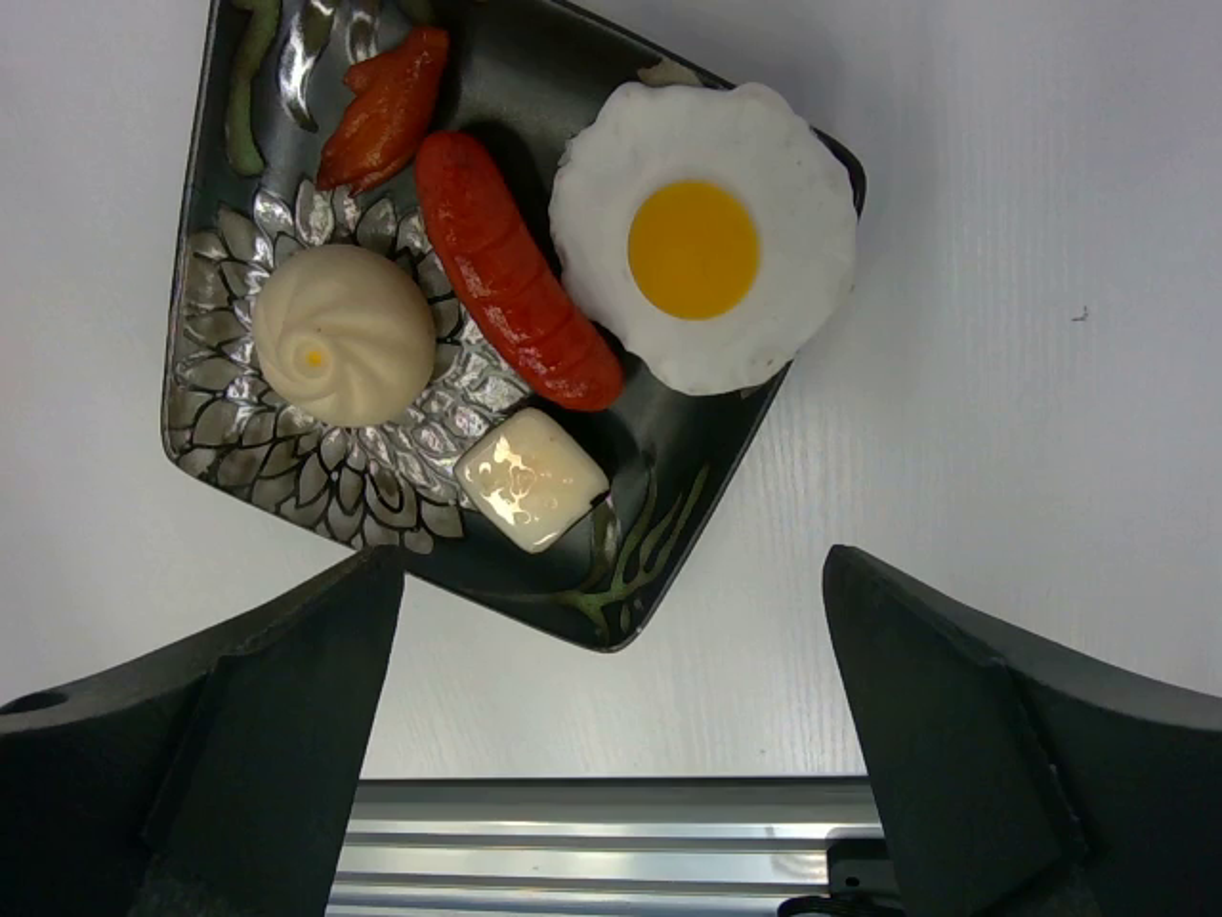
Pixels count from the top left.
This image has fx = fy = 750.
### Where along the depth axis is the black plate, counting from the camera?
21.0cm.

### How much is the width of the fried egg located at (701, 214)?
8.6cm.

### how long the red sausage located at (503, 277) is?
9.1cm.

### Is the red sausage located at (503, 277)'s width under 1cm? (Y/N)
N.

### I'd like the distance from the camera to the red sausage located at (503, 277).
21.7cm.

